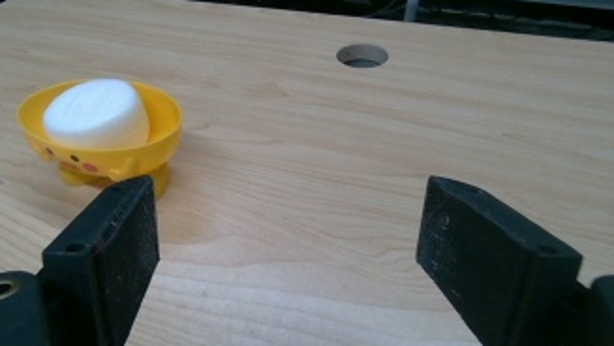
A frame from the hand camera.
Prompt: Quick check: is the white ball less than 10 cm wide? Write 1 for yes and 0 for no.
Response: 1

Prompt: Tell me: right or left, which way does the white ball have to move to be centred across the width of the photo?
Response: right

